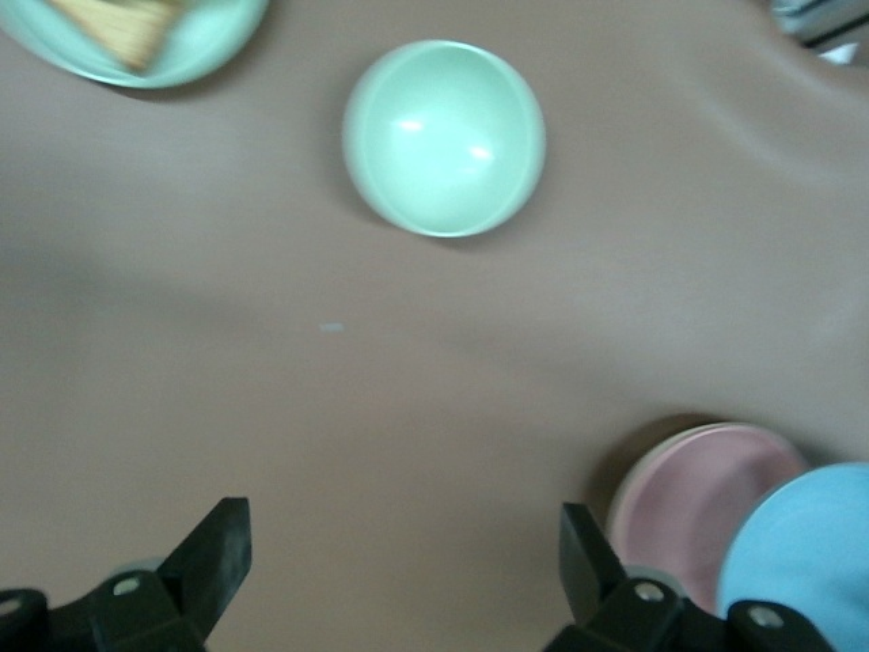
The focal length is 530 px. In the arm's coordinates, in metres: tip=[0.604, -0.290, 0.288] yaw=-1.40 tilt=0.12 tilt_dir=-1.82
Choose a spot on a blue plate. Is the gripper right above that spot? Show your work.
Blue plate: at (797, 556)
Spot straight below the gripper: (389, 359)
Error right in the picture ≈ 0.338 m
Error up in the picture ≈ -0.173 m
Picture right, in the arm's axes = (cos(yaw), sin(yaw)) = (cos(-1.40), sin(-1.40)) = (0.170, -0.985)
Picture up, in the arm's axes = (-sin(yaw), cos(yaw)) = (0.985, 0.170)
Move = error right · picture right + error up · picture up = 0.338 · (0.170, -0.985) + (-0.173) · (0.985, 0.170) = (-0.113, -0.362) m
Target = tip + move = (0.604, -0.290) + (-0.113, -0.362) = (0.491, -0.652) m
Length of the move = √((-0.113)² + (-0.362)²) = 0.379 m
Lined up (within 0.02 m)? 0.379 ≥ 0.02, so no
